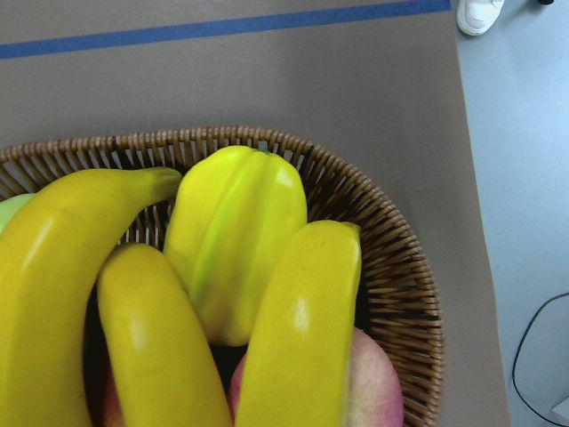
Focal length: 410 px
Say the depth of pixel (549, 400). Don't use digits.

One hundred six centimetres

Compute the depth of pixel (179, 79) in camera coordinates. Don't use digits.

Twenty-seven centimetres

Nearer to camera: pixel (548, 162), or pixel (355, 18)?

Pixel (355, 18)

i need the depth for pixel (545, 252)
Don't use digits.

One hundred nine centimetres

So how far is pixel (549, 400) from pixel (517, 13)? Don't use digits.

One hundred five centimetres

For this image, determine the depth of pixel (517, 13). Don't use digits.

One hundred fourteen centimetres

